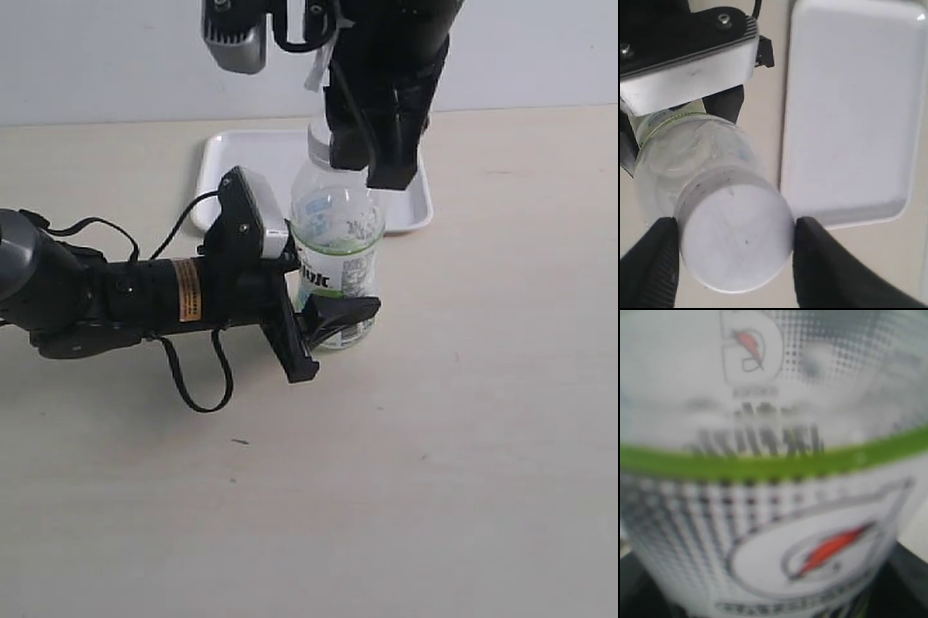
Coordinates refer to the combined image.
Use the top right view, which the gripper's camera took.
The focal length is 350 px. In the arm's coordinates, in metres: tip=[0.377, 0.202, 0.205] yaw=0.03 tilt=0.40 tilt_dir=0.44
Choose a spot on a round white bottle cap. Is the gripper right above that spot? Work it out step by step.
Round white bottle cap: pixel (735, 239)
Going straight down, the gripper lands at: (641, 134)
Offset right in the picture: about -0.009 m, ignoring height (the point only appears right of the landing spot because of the viewpoint)
Offset up in the picture: about 0.012 m, ignoring height (the point only appears below the landing spot because of the viewpoint)
Picture right, in the arm's axes = (cos(yaw), sin(yaw)) = (cos(0.03), sin(0.03)) = (1.000, 0.030)
Picture up, in the arm's axes = (-sin(yaw), cos(yaw)) = (-0.030, 1.000)
Move = offset right * picture right + offset up * picture up = -0.009 * (1.000, 0.030) + 0.012 * (-0.030, 1.000) = (-0.009, 0.012) m
New position = tip + move = (0.377, 0.202) + (-0.009, 0.012) = (0.368, 0.214) m
Distance to move = sqrt((-0.009)^2 + 0.012^2) = 0.015 m
Lined up (within 0.02 m)? 0.015 < 0.02, so yes
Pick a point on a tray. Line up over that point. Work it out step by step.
Tray: pixel (856, 94)
Going straight down, the gripper lands at: (641, 134)
Offset right in the picture: about 0.246 m
Offset up in the picture: about 0.035 m
Picture right, in the arm's axes = (cos(yaw), sin(yaw)) = (cos(0.03), sin(0.03)) = (1.000, 0.030)
Picture up, in the arm's axes = (-sin(yaw), cos(yaw)) = (-0.030, 1.000)
Move = offset right * picture right + offset up * picture up = 0.246 * (1.000, 0.030) + 0.035 * (-0.030, 1.000) = (0.245, 0.042) m
New position = tip + move = (0.377, 0.202) + (0.245, 0.042) = (0.622, 0.244) m
Distance to move = sqrt(0.245^2 + 0.042^2) = 0.249 m
Lined up before the move (within 0.02 m)? 0.249 >= 0.02, so no
